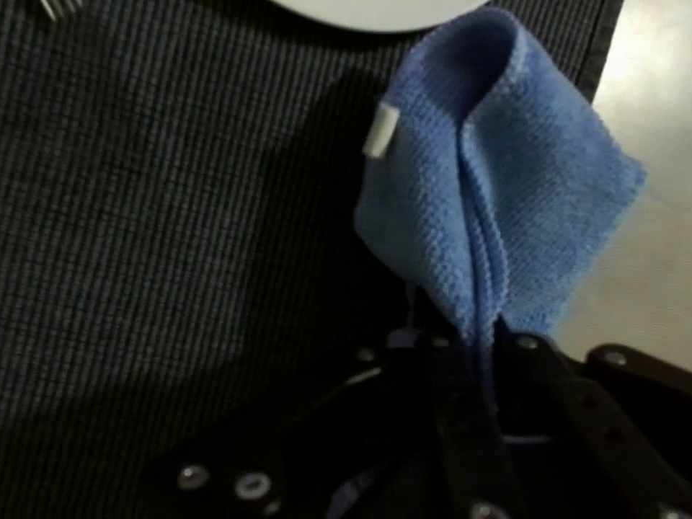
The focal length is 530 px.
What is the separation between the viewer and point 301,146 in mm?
169

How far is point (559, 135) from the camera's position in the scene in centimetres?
14.0

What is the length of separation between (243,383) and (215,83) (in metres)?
0.095

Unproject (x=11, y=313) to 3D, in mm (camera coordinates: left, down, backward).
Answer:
(97, 16, -156)

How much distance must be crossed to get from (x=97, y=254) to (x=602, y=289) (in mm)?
183

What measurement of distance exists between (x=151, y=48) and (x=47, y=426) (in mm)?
117

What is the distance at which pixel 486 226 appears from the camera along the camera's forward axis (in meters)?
0.140

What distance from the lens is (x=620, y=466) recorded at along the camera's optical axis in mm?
77

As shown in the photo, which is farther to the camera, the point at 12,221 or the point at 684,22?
the point at 684,22

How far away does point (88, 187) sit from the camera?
0.157 metres

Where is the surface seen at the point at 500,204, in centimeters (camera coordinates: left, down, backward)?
(-4.3, -1.5, -14.5)

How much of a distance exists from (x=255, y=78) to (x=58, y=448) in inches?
5.02

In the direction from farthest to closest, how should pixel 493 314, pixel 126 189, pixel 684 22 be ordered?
pixel 684 22, pixel 126 189, pixel 493 314

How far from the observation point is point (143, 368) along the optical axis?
166 mm

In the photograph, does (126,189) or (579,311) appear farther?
(579,311)

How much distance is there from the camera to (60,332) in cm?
16.0

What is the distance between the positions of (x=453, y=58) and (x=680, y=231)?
0.447 ft

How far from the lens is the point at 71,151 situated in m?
0.155

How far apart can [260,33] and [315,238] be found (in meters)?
0.065

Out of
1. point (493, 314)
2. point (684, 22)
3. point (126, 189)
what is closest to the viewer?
point (493, 314)

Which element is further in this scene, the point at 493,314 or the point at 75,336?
the point at 75,336

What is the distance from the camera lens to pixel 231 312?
0.170 m

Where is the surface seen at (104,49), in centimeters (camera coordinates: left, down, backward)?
(6.9, -6.0, -15.4)
